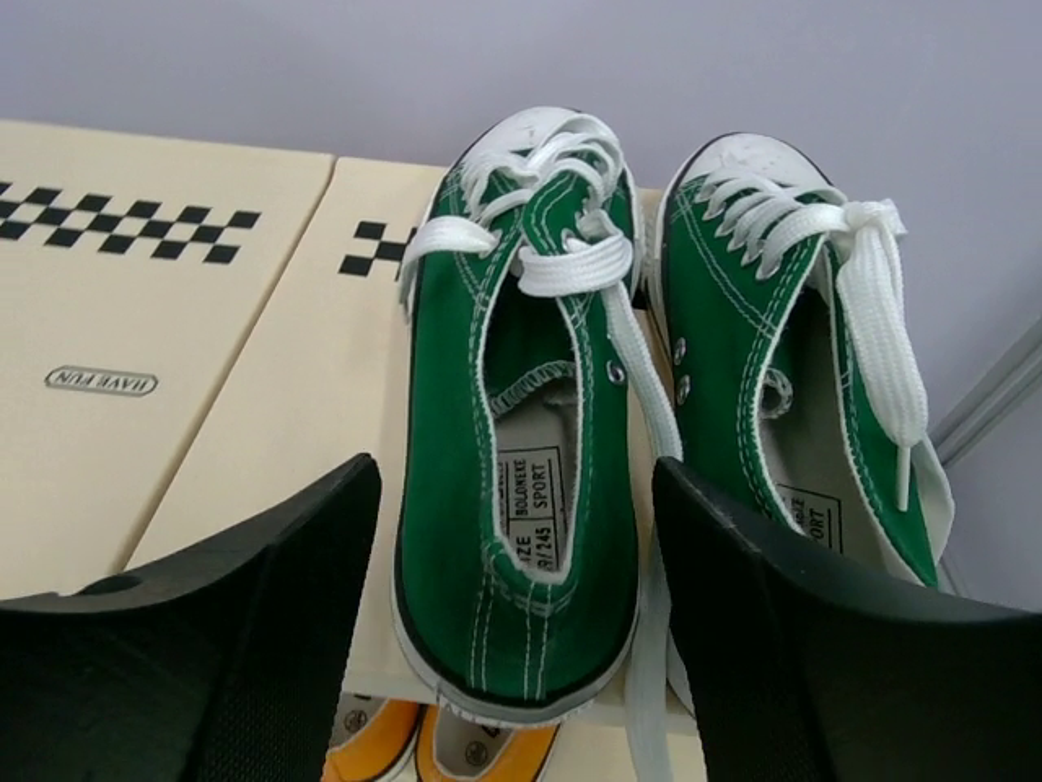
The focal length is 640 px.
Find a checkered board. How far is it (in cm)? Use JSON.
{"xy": [38, 215], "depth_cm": 28.6}
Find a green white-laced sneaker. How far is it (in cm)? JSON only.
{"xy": [497, 359], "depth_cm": 16.8}
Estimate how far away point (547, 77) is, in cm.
40.2
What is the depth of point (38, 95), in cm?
39.9
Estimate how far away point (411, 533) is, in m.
0.147
